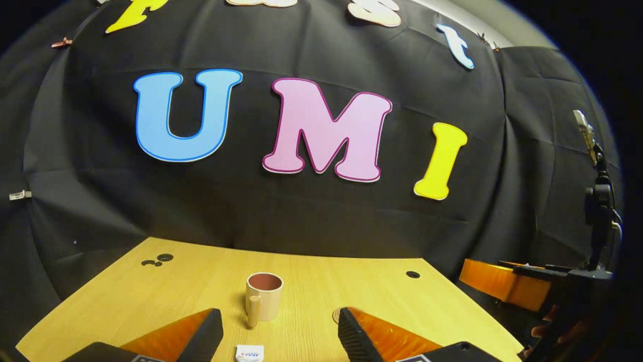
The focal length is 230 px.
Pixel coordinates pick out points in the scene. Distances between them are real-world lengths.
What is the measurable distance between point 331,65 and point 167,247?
2.673 feet

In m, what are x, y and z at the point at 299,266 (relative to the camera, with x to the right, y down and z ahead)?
(-0.064, 0.300, 0.658)

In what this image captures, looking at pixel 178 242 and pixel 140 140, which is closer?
pixel 140 140

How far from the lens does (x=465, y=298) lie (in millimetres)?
543

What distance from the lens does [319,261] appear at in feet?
2.346

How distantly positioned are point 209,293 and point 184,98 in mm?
594

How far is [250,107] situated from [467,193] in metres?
0.858

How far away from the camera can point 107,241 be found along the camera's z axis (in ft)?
1.652

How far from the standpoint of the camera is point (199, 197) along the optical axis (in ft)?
2.015

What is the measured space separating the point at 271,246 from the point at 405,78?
0.766 m

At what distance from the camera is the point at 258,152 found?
612mm

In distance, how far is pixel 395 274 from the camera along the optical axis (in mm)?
695

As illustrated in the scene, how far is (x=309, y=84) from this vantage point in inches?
23.16

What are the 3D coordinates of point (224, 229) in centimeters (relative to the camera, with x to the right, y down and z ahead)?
(-31.0, 17.1, 66.6)

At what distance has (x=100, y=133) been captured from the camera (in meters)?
0.460

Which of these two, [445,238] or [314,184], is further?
[445,238]

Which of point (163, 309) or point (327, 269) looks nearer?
point (163, 309)

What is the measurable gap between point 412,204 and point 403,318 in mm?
433

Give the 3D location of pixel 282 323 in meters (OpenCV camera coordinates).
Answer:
(-0.071, 0.341, 0.391)

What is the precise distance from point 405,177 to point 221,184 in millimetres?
576

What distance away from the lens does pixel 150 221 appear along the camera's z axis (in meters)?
0.592

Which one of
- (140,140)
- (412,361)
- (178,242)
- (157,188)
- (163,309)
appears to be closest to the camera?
(412,361)

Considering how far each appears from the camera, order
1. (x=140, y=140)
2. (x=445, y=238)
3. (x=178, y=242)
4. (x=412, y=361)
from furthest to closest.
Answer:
(x=445, y=238) → (x=178, y=242) → (x=140, y=140) → (x=412, y=361)
